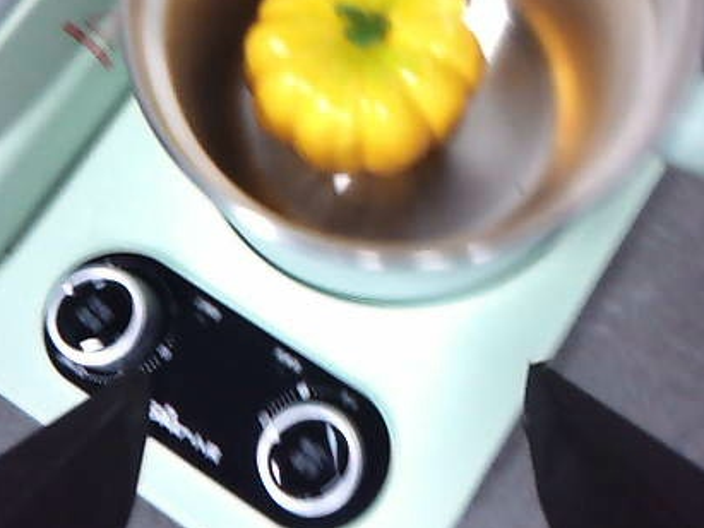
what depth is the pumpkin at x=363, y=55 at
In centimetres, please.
Its depth is about 23.7 centimeters.

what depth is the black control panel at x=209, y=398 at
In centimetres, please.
Roughly 26.8 centimeters.

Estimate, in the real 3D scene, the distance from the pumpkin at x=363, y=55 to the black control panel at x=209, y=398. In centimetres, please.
I get 12.7 centimeters.

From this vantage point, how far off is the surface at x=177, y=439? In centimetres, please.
About 26.7 centimeters.

